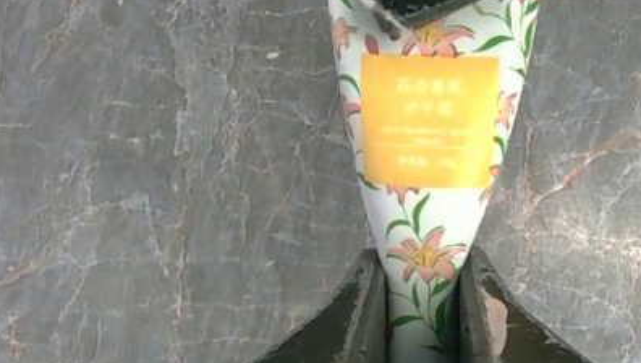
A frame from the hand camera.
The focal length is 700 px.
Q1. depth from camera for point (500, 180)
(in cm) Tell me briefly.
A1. I'd estimate 29.3 centimetres.

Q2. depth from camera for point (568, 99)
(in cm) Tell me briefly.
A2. I'd estimate 29.6 centimetres.

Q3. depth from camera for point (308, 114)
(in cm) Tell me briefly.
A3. I'd estimate 31.0 centimetres.

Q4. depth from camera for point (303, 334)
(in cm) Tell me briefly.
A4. I'd estimate 9.9 centimetres.

